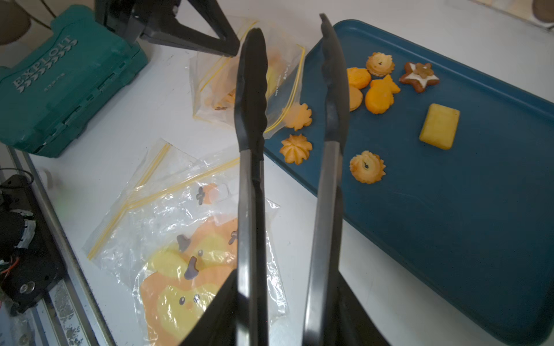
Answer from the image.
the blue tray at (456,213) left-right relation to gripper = right
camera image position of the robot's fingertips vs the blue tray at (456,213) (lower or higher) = lower
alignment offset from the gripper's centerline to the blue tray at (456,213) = 202 millimeters right / 55 millimeters down
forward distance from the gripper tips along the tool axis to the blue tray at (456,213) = 119 millimeters
